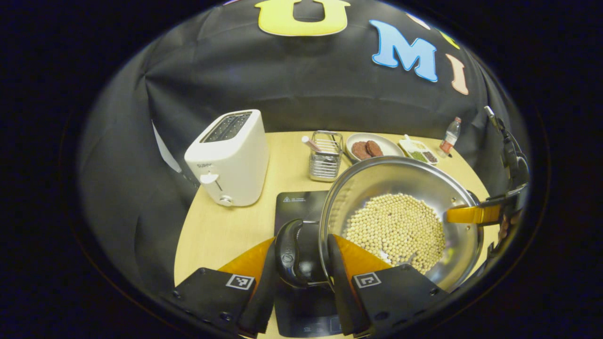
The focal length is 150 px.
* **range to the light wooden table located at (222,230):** 26.1 cm
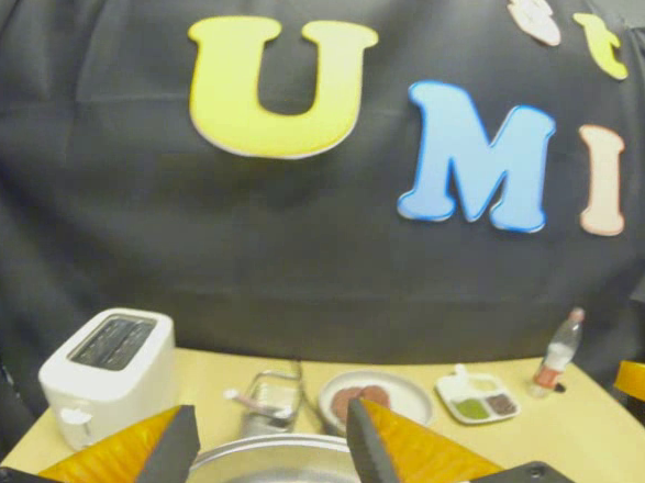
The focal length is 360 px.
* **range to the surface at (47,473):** 5.4 cm
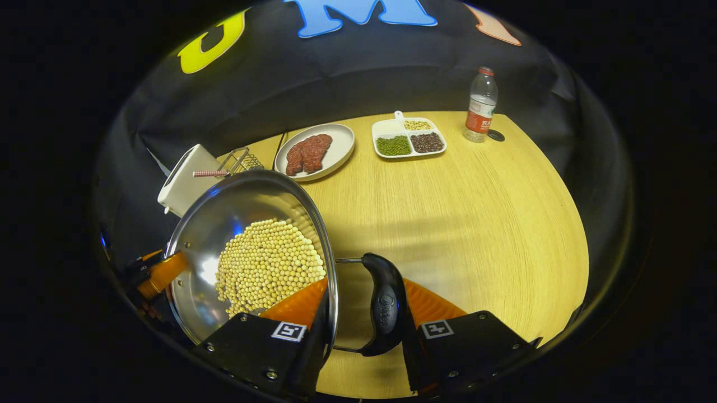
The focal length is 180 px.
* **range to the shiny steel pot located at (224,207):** 19.6 cm
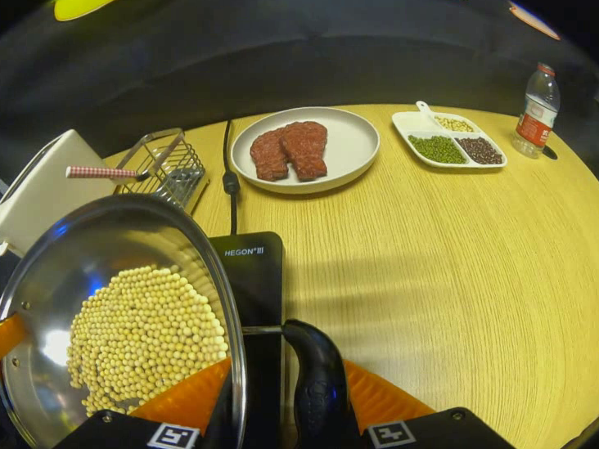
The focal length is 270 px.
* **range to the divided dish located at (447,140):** 32.8 cm
